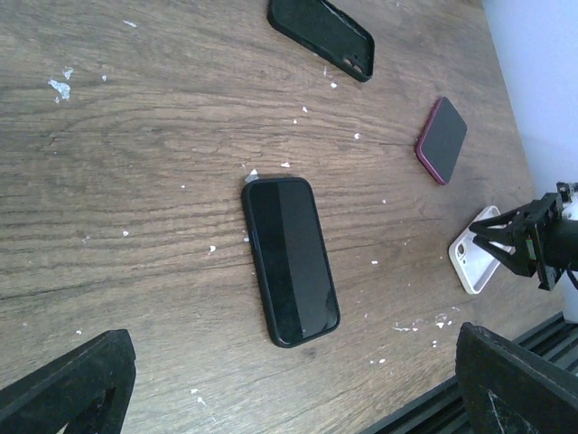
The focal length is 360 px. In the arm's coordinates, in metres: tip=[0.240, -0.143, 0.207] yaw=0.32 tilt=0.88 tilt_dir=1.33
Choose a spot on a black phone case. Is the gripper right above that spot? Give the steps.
Black phone case: pixel (259, 268)
Spot straight below the gripper: (146, 332)
Gap right in the image ≈ 0.088 m
Gap up in the image ≈ 0.051 m
Image right, in the arm's axes = (cos(yaw), sin(yaw)) = (cos(0.32), sin(0.32)) = (0.949, 0.315)
Image up, in the arm's axes = (-sin(yaw), cos(yaw)) = (-0.315, 0.949)
Move = gap right * image right + gap up * image up = 0.088 * (0.949, 0.315) + 0.051 * (-0.315, 0.949) = (0.067, 0.076) m
New position = tip + move = (0.240, -0.143) + (0.067, 0.076) = (0.307, -0.067) m
Length of the move = sqrt(0.067^2 + 0.076^2) = 0.101 m
Lined up (within 0.02 m)? 0.101 >= 0.02, so no
